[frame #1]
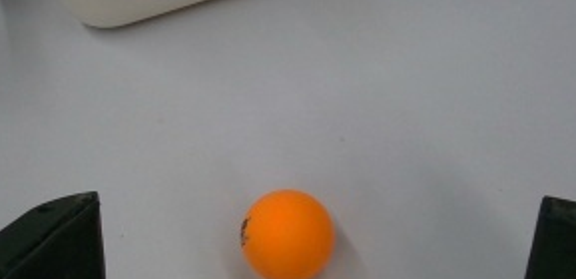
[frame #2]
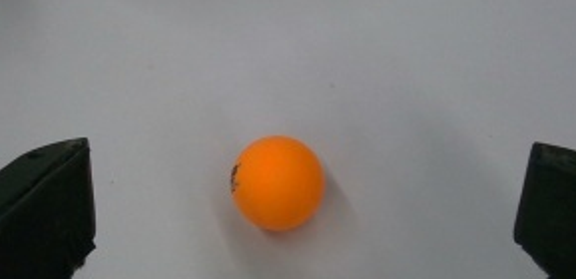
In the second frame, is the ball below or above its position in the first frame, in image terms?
Above.
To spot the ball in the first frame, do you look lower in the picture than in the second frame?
Yes.
